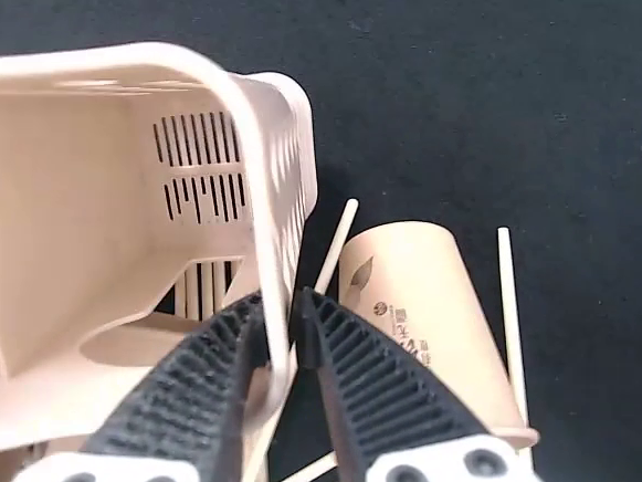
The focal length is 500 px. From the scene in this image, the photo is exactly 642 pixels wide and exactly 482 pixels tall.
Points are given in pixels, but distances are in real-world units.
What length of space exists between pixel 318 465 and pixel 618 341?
0.152 metres

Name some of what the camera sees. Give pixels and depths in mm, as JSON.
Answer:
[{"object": "chopstick", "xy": [508, 308], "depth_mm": 242}]

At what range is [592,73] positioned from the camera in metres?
0.275

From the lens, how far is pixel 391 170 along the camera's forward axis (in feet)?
0.865

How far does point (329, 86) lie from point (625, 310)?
7.44 inches

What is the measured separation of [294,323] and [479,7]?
245 mm

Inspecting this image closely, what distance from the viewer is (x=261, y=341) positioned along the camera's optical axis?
119 millimetres

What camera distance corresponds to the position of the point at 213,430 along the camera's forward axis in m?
0.087

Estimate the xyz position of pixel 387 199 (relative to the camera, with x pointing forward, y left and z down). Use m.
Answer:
(0.259, -0.034, -0.022)

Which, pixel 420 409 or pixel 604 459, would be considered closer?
pixel 420 409

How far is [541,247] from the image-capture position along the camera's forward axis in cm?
25.0

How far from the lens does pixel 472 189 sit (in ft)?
0.850

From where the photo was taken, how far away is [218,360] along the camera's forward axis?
0.105m

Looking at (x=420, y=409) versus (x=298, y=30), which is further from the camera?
(x=298, y=30)

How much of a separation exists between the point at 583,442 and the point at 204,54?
277 millimetres

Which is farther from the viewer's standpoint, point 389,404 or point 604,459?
point 604,459

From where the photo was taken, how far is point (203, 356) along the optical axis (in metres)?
0.106

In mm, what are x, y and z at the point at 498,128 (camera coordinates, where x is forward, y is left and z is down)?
(268, -95, -60)
